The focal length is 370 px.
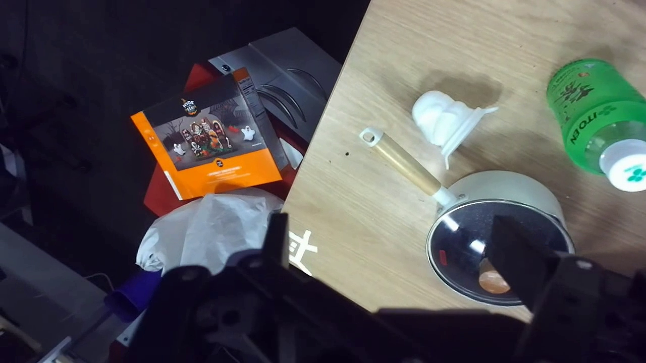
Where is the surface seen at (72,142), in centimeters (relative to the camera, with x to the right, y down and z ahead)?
(-137.1, -22.3, 202.9)

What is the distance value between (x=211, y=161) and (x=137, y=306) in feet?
5.079

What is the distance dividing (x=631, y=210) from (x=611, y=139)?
25.0cm

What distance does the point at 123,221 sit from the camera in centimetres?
222.7

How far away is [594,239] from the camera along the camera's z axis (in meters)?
0.501

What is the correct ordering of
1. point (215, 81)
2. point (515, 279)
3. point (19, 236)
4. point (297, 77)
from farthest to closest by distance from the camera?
point (19, 236) → point (297, 77) → point (215, 81) → point (515, 279)

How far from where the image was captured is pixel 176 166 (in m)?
0.951

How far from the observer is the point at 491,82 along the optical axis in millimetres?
454

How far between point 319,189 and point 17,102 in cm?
220.0

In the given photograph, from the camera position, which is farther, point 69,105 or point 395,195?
point 69,105

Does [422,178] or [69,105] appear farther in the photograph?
[69,105]

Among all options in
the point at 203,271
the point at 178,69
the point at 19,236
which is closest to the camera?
the point at 203,271

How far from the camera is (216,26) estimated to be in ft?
4.589

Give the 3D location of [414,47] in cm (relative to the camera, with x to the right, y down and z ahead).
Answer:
(11.5, -17.2, 46.7)

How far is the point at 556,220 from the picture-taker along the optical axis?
1.393 ft

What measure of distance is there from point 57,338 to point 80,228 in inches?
26.59

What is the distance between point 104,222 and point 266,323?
2.585m

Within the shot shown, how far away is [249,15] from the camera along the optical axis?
1.332 metres

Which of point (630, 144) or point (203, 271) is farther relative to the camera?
point (630, 144)

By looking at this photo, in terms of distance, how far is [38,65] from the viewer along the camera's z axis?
1819 millimetres

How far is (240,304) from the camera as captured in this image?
0.112 m

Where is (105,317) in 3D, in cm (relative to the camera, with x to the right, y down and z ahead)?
(-138.6, 85.4, 236.0)

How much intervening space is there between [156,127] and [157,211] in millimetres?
341
